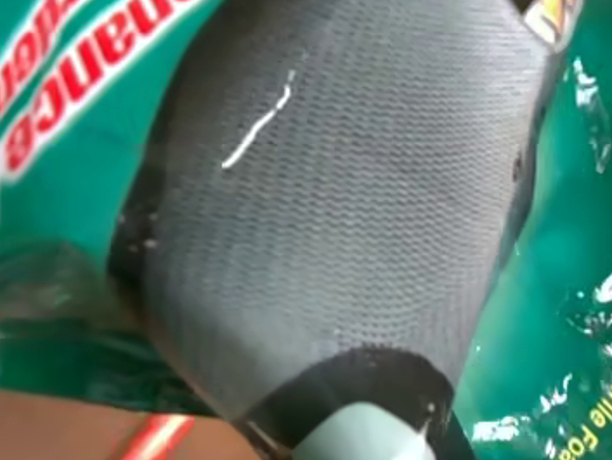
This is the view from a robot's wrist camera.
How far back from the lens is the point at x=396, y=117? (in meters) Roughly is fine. 0.07
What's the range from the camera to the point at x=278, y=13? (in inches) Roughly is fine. 3
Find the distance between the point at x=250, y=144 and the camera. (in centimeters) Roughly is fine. 7
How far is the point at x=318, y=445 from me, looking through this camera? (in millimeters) 67
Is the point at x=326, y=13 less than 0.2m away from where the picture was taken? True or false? True
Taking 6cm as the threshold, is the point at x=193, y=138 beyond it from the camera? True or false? True
